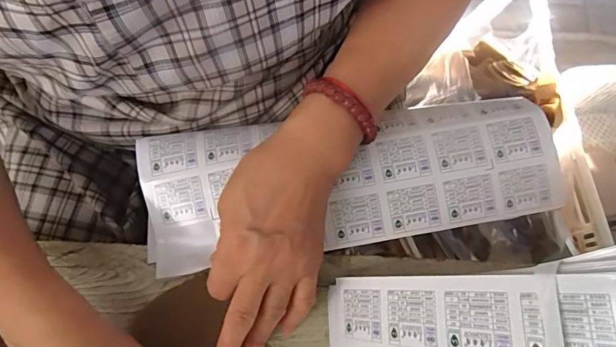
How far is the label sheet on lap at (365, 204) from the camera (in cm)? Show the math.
Edge pixels: (148, 212), (557, 152)
Real size ≈ 33.3 cm
Apparent size = √((557 − 148)² + (212 − 152)²) = 413 px
Focal length ≈ 430 px
Depth = focal length × real size ÷ apparent size = 430 × 33.3 ÷ 413 = 34.7 cm
